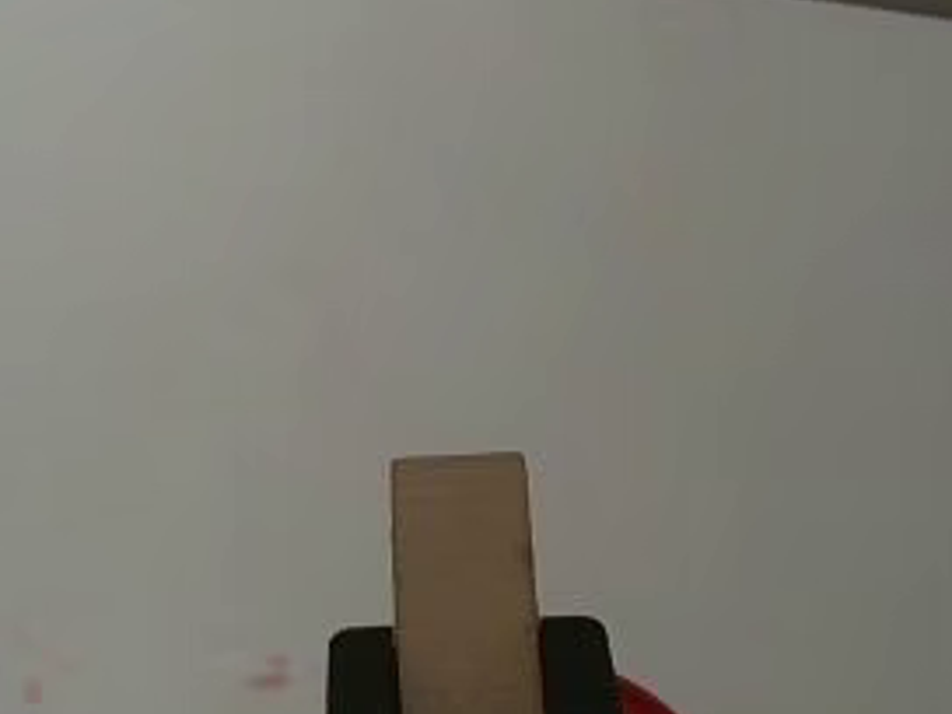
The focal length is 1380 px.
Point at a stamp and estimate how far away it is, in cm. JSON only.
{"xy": [467, 638], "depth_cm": 16.5}
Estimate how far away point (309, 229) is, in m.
0.302
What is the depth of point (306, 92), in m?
0.321
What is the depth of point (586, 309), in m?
0.297
